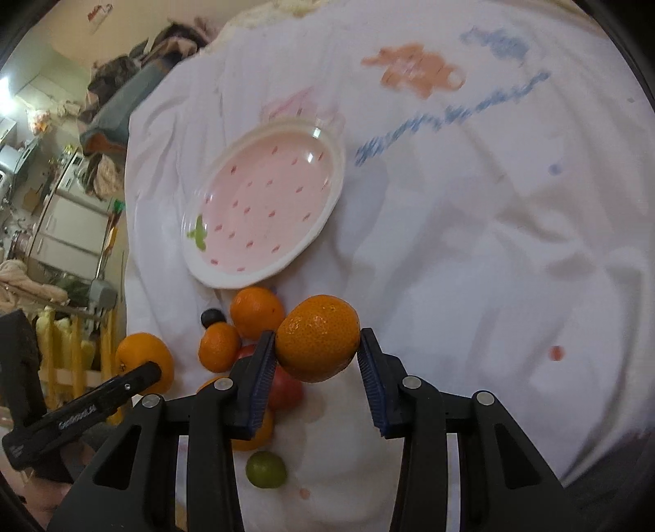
Seen from the camera, of the spot at pixel (443, 402) and the spot at pixel (151, 173) the further one is the spot at pixel (151, 173).
In this image, the depth of the spot at pixel (408, 223) is roughly 17 cm.
Comparing how far the spot at pixel (375, 346) and the spot at pixel (112, 370) are from the camera, the nearer is the spot at pixel (375, 346).
The spot at pixel (452, 89) has a depth from the camera of 18 cm.
The spot at pixel (118, 203) appears at a camera distance of 195 cm.
The vector from the spot at pixel (151, 173) to the spot at pixel (443, 402) has a length of 50 cm.
Measured point to point, the spot at pixel (112, 370) and the spot at pixel (408, 223) are 153 cm apart.
